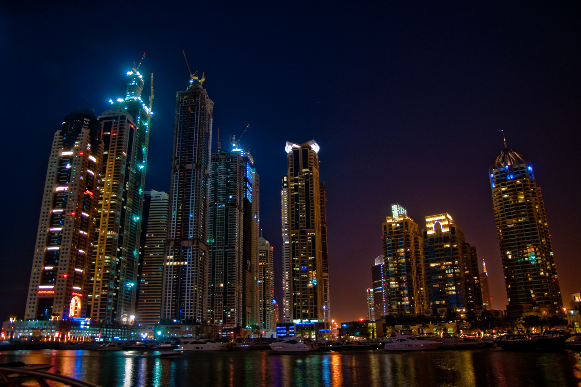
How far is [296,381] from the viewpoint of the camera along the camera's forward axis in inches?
1679

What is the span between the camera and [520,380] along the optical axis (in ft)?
127

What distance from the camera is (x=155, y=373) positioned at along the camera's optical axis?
171 ft

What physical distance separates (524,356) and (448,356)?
1204 centimetres

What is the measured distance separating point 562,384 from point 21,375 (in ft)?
126

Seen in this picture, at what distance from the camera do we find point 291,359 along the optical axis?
259ft

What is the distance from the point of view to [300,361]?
72.9m

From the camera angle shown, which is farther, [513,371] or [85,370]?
[85,370]

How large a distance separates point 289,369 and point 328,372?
768 cm

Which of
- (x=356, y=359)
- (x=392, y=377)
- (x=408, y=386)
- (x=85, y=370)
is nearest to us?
(x=408, y=386)

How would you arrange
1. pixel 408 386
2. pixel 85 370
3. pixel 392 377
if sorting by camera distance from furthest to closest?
1. pixel 85 370
2. pixel 392 377
3. pixel 408 386

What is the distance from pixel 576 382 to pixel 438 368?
59.1ft

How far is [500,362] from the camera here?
2315 inches

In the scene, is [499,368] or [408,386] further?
[499,368]

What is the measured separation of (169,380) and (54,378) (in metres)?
37.8

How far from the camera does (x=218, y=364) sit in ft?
219

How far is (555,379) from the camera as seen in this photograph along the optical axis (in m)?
38.4

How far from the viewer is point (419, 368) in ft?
173

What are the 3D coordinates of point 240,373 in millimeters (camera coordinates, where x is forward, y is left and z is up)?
(52281, 5982, -21473)

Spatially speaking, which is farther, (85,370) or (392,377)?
(85,370)

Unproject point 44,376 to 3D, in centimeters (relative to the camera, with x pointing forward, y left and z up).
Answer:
(1017, 572, -424)

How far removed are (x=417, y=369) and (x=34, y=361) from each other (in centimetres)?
6313

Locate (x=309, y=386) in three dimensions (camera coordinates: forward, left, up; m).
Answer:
(38.59, -1.64, -16.96)
